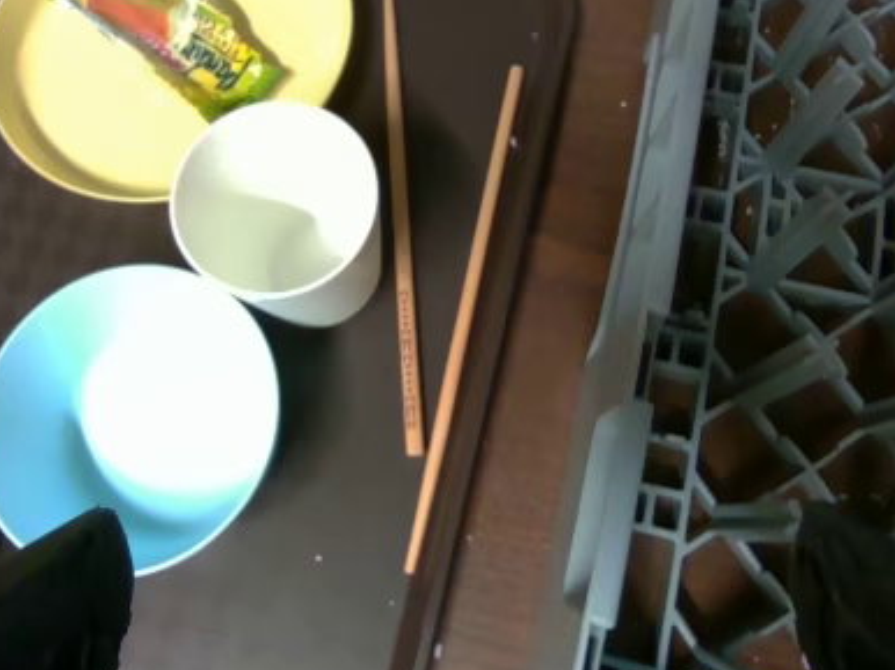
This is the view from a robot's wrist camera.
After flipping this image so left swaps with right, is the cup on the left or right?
right

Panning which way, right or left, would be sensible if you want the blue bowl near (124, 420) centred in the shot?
left

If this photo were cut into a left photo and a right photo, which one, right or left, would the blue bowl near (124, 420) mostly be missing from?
right

